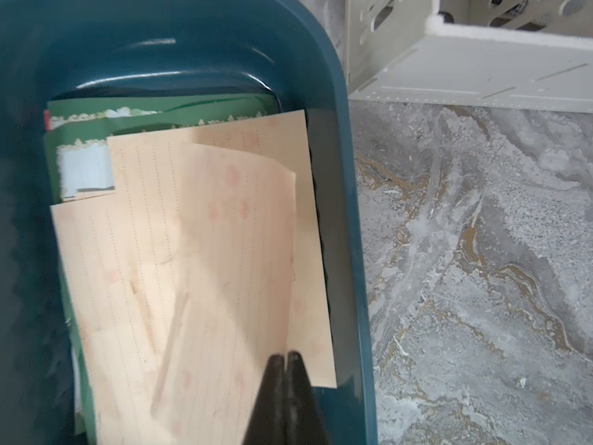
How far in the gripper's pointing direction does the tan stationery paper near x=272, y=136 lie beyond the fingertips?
About 10.4 centimetres.
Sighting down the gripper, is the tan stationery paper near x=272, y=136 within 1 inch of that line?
Nope.
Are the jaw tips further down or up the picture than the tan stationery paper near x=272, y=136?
Down.
